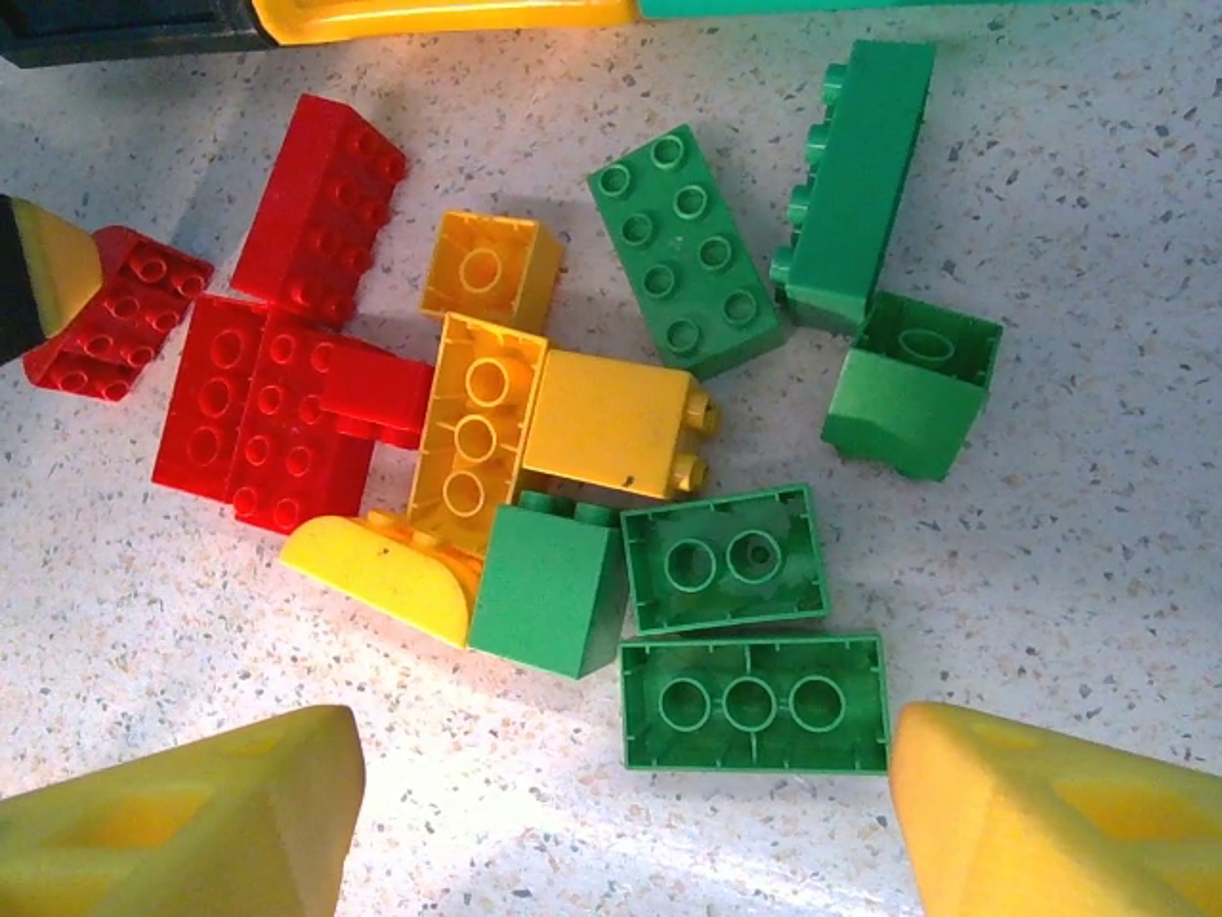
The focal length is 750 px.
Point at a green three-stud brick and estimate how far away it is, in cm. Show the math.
Pixel: (757, 702)
Opposite edges: (621, 704), (886, 704)
Span in pixels = 886 - 621 = 265 px
Real span ≈ 6.4 cm
Depth = focal length × real span / span in pixels = 750 × 6.4 / 265 = 18.1 cm
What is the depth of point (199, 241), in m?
0.273
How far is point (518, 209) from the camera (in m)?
0.236
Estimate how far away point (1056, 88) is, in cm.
19.4
